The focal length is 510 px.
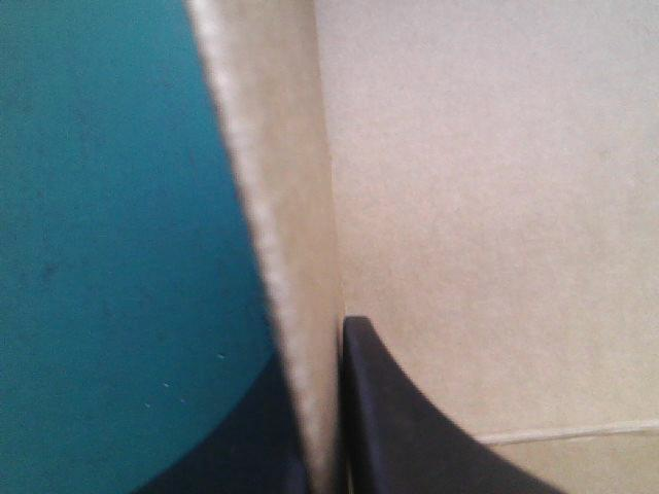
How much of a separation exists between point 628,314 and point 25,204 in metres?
0.27

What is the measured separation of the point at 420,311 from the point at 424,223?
39 millimetres

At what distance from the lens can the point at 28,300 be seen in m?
0.24

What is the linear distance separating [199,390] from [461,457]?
0.634 ft

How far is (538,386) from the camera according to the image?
0.22 m

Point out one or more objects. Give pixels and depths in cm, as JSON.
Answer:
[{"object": "teal-green cover", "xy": [104, 206], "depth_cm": 23.6}]

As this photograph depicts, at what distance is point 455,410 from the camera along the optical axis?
0.22 m

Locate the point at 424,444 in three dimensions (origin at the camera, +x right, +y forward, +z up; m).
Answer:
(0.013, 0.069, -0.030)

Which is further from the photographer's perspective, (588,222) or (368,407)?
(588,222)

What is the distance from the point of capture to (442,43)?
0.702ft

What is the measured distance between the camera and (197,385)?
236 mm

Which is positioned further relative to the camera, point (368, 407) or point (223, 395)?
point (223, 395)

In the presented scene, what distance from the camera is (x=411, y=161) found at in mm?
220

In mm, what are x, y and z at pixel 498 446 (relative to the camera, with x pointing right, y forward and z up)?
(75, 223, -97)

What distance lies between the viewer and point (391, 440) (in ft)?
0.23

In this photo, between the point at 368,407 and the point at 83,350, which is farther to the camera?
the point at 83,350

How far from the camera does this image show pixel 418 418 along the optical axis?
76 millimetres

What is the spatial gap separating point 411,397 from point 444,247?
0.480ft
